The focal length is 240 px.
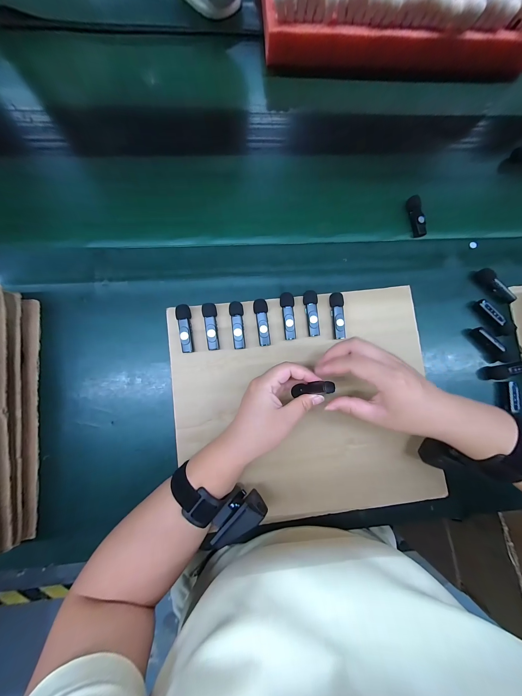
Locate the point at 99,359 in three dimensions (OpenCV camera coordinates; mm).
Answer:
(-216, 16, 320)

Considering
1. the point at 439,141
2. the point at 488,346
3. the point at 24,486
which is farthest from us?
the point at 439,141

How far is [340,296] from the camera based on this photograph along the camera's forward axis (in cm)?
33.4

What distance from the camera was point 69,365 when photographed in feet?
1.04

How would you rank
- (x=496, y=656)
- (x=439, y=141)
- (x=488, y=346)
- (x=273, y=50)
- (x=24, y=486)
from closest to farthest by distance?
(x=496, y=656) < (x=24, y=486) < (x=488, y=346) < (x=273, y=50) < (x=439, y=141)

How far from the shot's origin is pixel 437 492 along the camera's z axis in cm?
32.0

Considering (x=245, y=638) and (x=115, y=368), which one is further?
(x=115, y=368)

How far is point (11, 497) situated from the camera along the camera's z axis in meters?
0.27

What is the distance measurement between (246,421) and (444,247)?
398mm

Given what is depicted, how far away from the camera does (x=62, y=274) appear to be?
325mm

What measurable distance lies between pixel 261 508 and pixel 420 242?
0.44 m

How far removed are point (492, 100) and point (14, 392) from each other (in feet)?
3.18

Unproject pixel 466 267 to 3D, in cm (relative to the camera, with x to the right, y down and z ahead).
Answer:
(32.0, -12.5, 37.3)

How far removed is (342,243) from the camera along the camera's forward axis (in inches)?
14.54

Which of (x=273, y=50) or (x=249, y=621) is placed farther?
(x=273, y=50)

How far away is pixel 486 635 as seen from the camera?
16.2 centimetres

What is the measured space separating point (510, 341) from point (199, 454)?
47.8cm

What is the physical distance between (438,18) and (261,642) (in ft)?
2.65

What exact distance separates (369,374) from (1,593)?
4.813 ft

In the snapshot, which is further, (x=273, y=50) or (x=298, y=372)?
(x=273, y=50)

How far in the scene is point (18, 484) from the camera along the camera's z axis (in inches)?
11.04

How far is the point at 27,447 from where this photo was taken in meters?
0.30

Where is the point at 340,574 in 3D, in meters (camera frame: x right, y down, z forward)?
(0.070, 0.198, 0.209)
